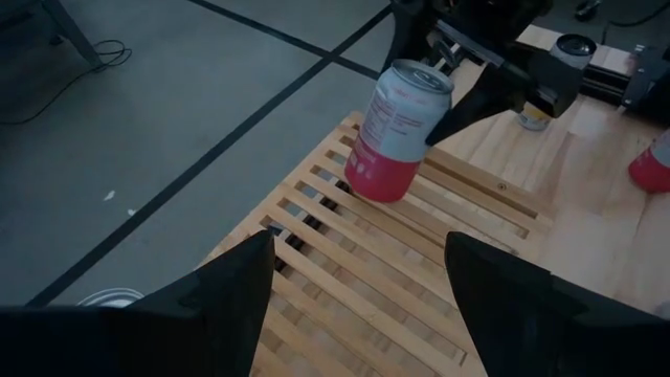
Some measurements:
point-to-point distance pixel (x=289, y=262)–the can seen at (x=398, y=132) (centimetres): 15.5
the can seen at (x=398, y=132) depth value (centimetres): 27.7
camera range to pixel (x=452, y=238) (centimetres): 10.2
distance camera to pixel (x=367, y=42) (centimetres): 227.4
